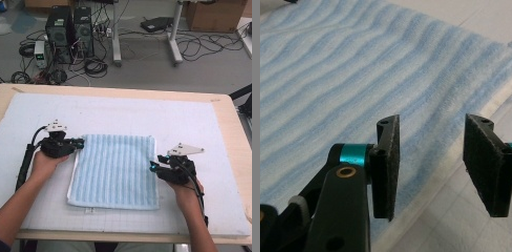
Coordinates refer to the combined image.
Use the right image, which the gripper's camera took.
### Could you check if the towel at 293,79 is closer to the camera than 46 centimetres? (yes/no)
yes

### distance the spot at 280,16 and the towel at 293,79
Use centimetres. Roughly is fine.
Around 12 centimetres, point to point.

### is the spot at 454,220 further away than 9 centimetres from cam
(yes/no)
yes

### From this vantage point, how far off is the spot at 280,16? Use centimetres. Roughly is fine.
27 centimetres from the camera.

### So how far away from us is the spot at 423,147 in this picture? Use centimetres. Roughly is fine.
It's about 14 centimetres away.

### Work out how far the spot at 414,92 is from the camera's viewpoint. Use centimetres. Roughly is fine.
Maybe 17 centimetres.

